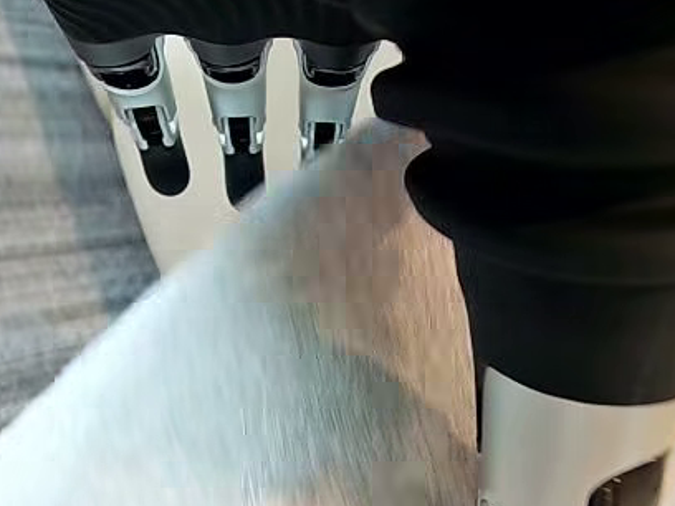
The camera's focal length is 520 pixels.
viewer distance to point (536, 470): 68mm
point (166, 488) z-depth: 128mm
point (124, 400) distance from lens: 135mm
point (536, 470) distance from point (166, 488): 99mm
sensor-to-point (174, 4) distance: 86mm
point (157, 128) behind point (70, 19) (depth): 50mm
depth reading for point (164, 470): 129mm
